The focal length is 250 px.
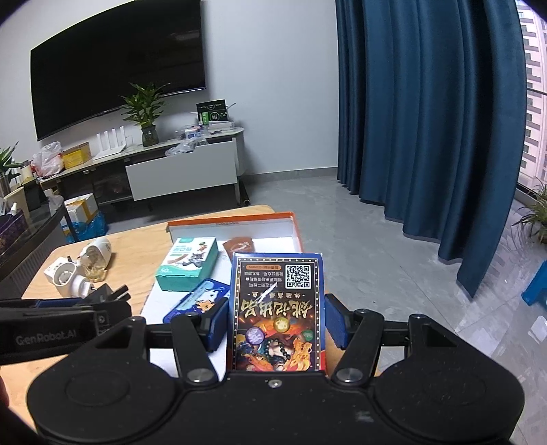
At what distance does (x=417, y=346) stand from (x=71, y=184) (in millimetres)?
1776

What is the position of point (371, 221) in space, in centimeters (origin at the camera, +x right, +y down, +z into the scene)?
(50.9, -10.4, 127.7)

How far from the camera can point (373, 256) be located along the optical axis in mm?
1013

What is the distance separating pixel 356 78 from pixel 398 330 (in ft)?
5.05

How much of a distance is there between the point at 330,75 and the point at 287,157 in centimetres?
68.4

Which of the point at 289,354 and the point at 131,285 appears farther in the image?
the point at 131,285

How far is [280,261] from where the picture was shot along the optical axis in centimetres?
14.2

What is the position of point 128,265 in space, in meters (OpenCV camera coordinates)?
(-0.261, 0.044, 0.402)

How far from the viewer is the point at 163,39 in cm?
109.9

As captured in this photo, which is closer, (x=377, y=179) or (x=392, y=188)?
(x=392, y=188)

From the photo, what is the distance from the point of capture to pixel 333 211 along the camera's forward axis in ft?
4.56

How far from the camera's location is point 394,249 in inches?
41.36

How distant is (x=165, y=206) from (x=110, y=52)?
1163 mm

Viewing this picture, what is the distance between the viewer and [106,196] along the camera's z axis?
1.32m

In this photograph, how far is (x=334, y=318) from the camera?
0.11m

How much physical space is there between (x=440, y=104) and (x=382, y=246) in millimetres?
679

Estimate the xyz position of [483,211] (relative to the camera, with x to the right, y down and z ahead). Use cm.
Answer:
(69.6, -9.7, 63.2)

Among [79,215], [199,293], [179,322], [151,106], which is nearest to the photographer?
[179,322]

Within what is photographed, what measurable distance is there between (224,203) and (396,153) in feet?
3.36

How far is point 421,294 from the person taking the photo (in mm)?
798

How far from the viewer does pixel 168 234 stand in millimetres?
486

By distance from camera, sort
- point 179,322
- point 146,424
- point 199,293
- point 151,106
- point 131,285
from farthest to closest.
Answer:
point 151,106 > point 131,285 > point 199,293 > point 179,322 > point 146,424

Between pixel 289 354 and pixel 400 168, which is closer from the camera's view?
pixel 289 354
